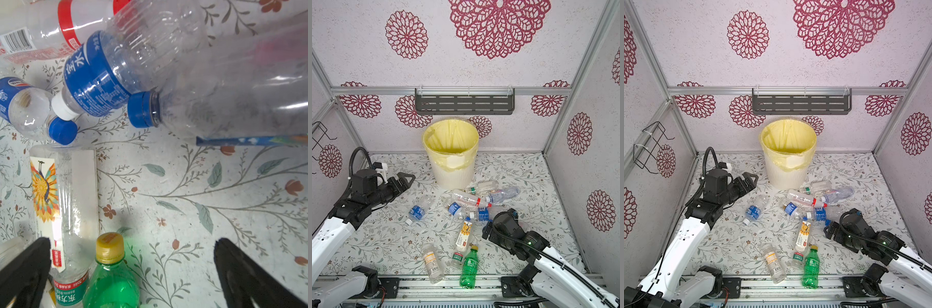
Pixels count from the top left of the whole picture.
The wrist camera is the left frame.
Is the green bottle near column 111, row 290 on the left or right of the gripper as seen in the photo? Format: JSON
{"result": "left"}
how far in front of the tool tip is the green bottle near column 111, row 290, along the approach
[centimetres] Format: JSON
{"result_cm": 3.1}
